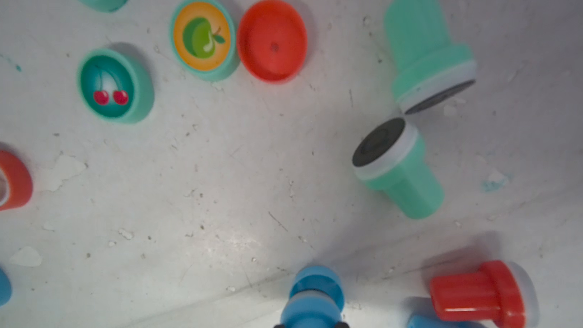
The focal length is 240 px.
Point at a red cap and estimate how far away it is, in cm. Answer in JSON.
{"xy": [271, 34], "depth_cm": 9.5}
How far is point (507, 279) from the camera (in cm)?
9.7
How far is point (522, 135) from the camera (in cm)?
10.2
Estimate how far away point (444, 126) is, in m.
0.10
